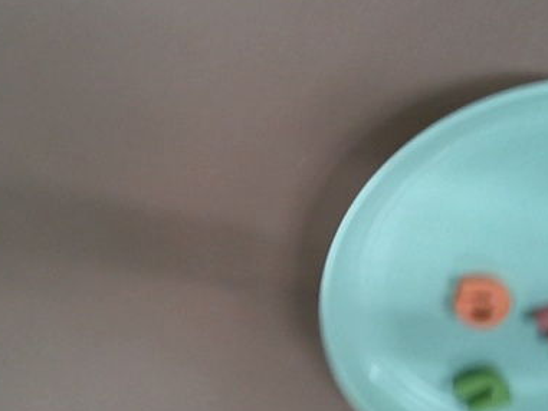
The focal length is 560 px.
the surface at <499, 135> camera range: 9 in
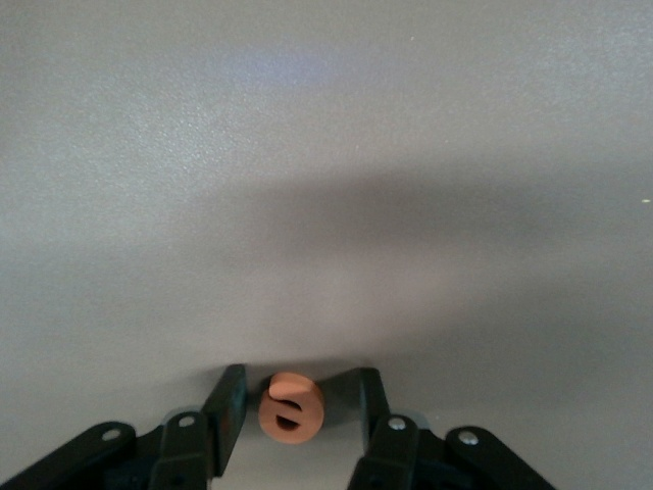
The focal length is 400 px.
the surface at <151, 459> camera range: 4 in
